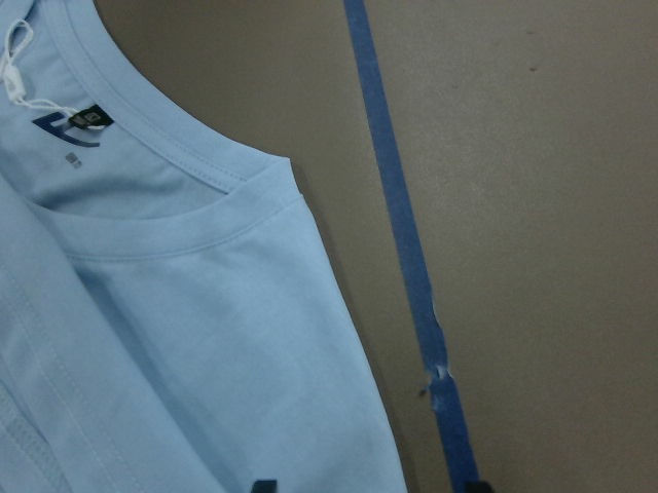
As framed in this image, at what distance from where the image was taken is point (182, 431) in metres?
0.173

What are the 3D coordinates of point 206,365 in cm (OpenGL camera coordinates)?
(-4.7, -4.6, -18.1)

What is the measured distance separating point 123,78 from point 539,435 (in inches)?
9.33

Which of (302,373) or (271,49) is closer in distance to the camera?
(302,373)

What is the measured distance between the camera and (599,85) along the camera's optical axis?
8.39 inches

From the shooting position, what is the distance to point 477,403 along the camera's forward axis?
17.2 centimetres

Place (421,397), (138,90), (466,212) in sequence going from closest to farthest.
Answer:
(421,397), (466,212), (138,90)

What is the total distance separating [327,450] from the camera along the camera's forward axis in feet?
0.548

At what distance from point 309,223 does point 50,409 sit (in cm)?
12.1

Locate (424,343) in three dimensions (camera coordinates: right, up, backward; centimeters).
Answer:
(3.5, -3.7, -18.0)

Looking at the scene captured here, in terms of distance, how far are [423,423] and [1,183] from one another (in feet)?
0.682

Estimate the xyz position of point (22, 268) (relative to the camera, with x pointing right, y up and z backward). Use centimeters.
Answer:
(-13.0, -1.0, -19.9)

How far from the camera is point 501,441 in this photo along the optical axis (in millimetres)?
167

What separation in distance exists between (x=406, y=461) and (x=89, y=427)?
116mm

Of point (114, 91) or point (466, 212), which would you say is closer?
point (466, 212)

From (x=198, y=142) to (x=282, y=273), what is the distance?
0.246ft

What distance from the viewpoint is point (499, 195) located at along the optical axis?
7.80 inches

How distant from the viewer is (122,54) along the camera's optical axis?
0.774 ft

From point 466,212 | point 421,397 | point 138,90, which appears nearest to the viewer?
point 421,397

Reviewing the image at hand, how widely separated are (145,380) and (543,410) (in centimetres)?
14.7

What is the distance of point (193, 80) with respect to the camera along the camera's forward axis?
22.8cm

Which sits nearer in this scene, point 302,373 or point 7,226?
point 302,373

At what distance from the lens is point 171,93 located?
22.6cm
